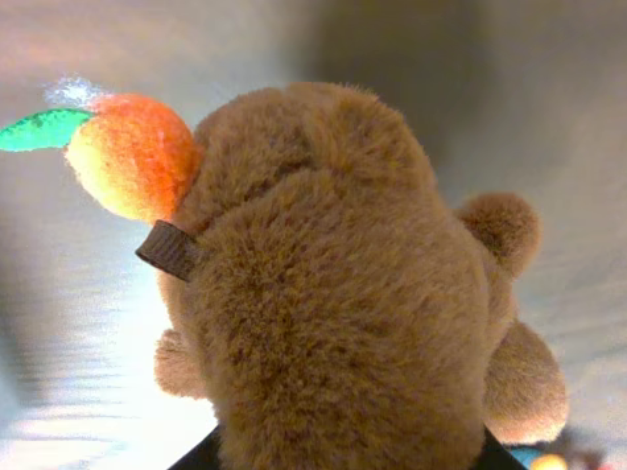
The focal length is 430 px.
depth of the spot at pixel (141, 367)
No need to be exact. 0.23 metres.
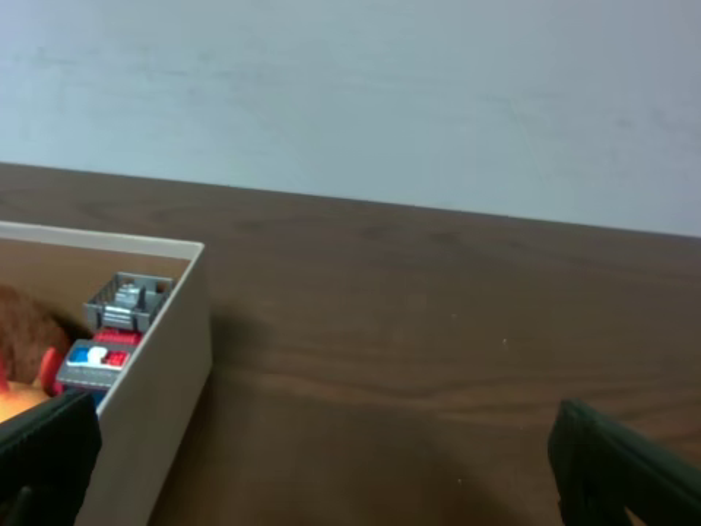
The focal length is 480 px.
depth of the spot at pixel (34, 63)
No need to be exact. 0.54 metres.
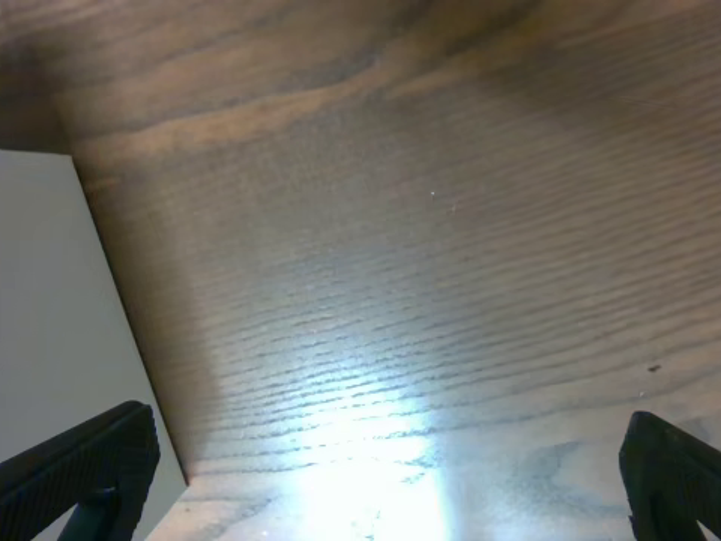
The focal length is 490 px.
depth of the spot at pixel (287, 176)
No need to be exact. 0.23 metres.
